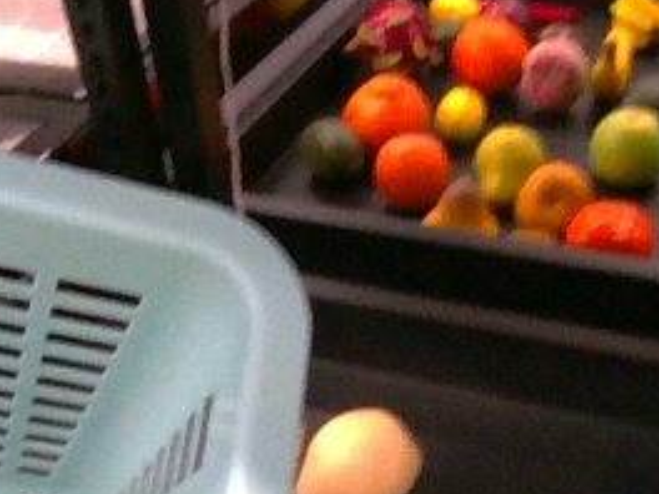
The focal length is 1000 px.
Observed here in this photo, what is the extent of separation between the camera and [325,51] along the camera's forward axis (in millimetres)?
1505

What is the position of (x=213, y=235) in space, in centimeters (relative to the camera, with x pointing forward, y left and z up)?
(29.2, 3.3, 0.3)

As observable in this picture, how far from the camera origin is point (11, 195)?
0.282 meters

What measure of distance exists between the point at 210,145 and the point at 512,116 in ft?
2.064

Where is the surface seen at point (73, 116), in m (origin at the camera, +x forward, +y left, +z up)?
(1.056, 0.261, 0.133)

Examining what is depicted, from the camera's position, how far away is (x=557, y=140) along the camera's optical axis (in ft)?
4.380

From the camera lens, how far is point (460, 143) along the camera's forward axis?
1.342 meters

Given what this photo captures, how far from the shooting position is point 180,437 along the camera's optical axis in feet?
1.037

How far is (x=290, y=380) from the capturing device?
0.273m

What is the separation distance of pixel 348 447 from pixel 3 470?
1.145 feet

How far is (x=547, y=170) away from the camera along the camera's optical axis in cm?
111.2

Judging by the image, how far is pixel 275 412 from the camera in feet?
0.875

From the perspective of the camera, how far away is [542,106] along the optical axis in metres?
1.419

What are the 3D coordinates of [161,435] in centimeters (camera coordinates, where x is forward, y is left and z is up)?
(33.8, 5.7, -6.4)
